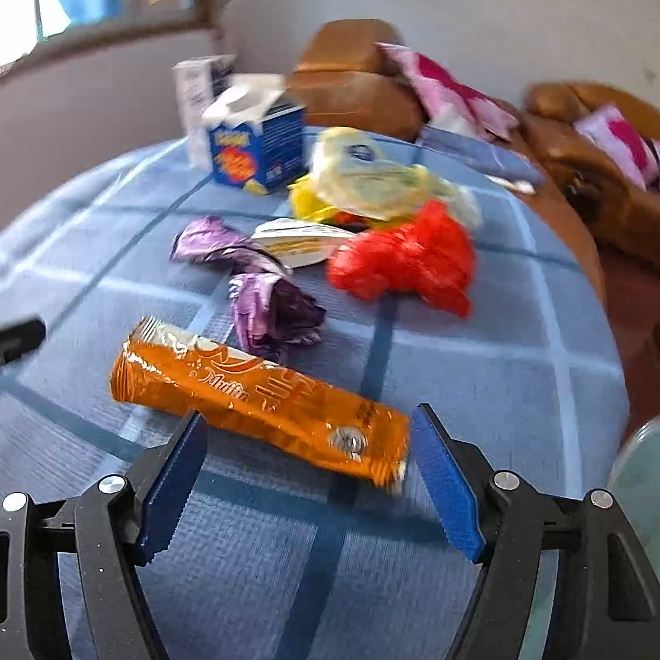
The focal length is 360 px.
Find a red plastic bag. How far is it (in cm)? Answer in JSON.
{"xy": [429, 258], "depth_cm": 18.8}
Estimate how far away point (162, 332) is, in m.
0.175
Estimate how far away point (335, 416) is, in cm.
14.7
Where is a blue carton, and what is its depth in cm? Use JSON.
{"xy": [255, 124], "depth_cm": 27.5}
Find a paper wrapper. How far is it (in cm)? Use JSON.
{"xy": [167, 368], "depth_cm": 15.9}
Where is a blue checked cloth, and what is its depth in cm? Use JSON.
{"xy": [297, 578], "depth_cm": 10.3}
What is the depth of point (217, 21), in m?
1.672
